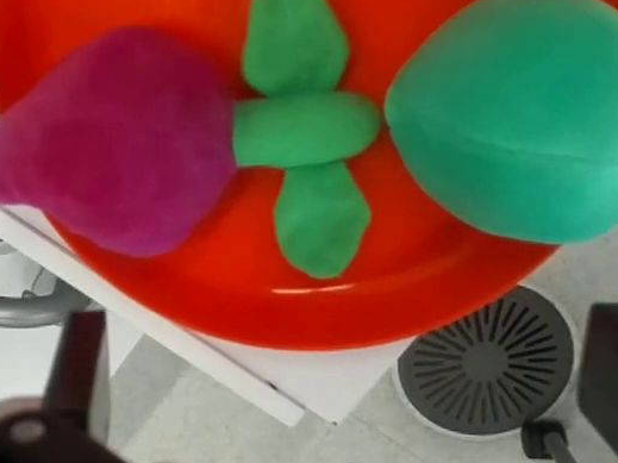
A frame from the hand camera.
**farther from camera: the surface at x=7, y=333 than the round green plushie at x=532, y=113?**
Yes

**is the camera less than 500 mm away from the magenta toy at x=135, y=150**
Yes

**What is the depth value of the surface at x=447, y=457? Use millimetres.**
1257 mm

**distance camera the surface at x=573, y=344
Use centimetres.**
119.8 cm

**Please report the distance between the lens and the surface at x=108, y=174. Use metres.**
0.221 m

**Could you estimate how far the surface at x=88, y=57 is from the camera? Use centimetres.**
22.7 cm

